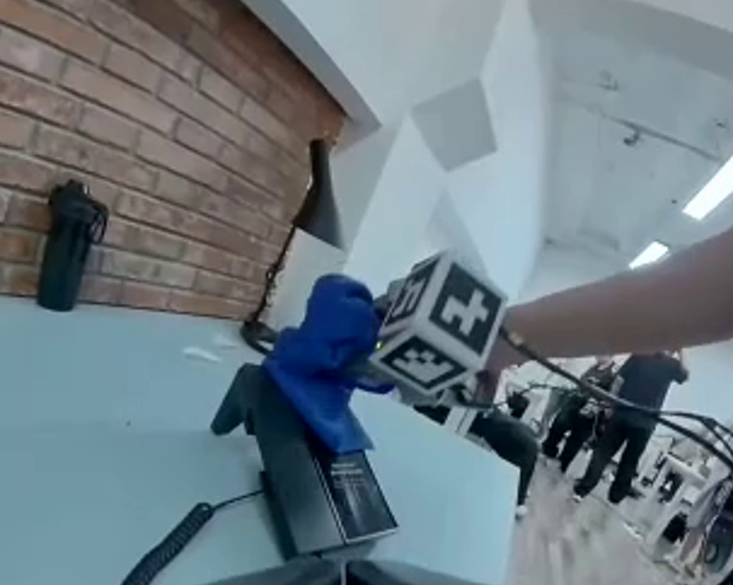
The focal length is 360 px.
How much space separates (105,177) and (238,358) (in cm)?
41.3

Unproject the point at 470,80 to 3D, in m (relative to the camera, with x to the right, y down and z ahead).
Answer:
(0.274, -0.570, 0.938)

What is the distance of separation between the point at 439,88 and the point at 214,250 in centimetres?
72.7

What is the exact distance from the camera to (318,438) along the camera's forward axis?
0.305 metres

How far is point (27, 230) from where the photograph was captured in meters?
0.473

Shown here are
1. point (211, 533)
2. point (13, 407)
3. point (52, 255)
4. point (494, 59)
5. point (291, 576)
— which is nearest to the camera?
point (291, 576)

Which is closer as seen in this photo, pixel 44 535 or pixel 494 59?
pixel 44 535

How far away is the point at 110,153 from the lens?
0.565 meters

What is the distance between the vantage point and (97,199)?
0.569m

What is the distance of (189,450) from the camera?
309 mm

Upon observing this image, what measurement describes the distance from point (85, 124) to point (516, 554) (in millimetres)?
2918

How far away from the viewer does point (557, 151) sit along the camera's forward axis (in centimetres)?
368.9

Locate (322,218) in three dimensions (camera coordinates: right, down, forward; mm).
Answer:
(-92, -160, 795)

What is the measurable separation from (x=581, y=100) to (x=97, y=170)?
347.1cm

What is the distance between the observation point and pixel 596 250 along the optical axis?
5.154 m

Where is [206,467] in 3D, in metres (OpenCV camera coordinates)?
(-0.149, 0.159, 0.293)

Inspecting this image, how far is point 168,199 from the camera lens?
69.5 cm

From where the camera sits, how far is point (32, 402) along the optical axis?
0.855ft

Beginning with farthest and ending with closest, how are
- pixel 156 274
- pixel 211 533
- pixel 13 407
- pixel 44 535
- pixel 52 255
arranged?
1. pixel 156 274
2. pixel 52 255
3. pixel 13 407
4. pixel 211 533
5. pixel 44 535

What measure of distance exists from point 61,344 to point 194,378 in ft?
0.635

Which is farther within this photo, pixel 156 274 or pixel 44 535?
pixel 156 274

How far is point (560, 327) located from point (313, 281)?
78.6 cm
